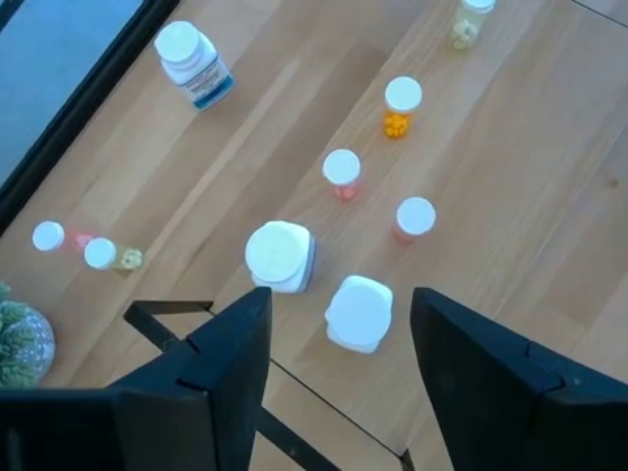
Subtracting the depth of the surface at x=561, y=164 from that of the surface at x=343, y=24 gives 0.088 m.
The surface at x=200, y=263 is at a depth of 0.419 m.
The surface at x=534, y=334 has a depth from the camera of 0.378 m.
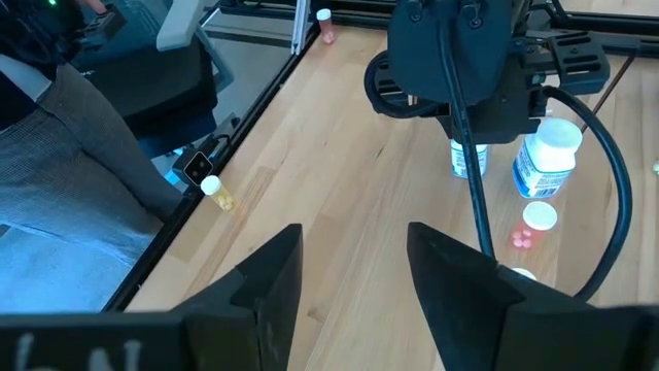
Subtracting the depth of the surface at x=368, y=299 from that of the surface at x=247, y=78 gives 1.613 m.
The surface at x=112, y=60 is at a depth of 1.157 m.
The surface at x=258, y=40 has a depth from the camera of 2.166 m.
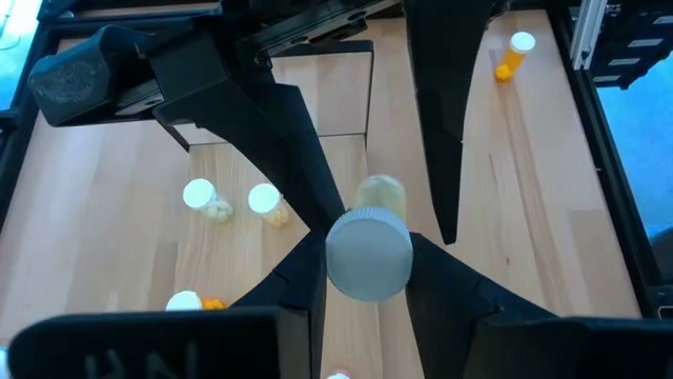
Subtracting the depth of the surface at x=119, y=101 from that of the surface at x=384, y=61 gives 0.366 m.
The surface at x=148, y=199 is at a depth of 0.417 m.
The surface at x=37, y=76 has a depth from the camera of 0.107 m.
